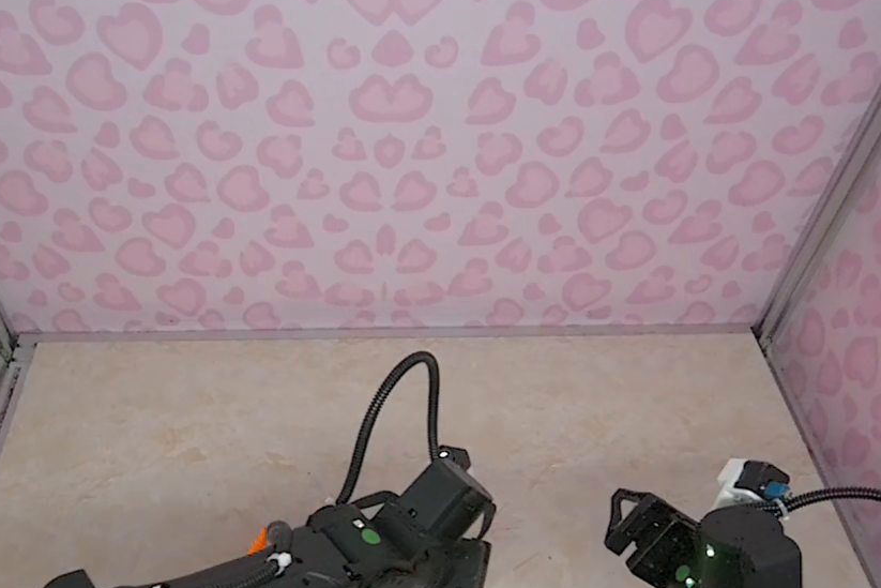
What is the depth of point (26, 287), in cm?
119.5
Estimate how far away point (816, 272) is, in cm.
114.4
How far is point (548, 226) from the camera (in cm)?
112.7
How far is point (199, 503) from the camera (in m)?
1.04
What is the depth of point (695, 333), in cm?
124.4
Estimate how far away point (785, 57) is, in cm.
93.6
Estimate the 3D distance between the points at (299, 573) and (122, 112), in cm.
68.5
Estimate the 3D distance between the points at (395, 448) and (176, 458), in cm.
30.0
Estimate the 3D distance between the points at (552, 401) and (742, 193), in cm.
37.5
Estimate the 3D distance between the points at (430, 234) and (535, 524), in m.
0.42
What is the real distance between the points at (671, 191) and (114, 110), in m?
0.73
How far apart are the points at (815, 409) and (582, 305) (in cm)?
36.4
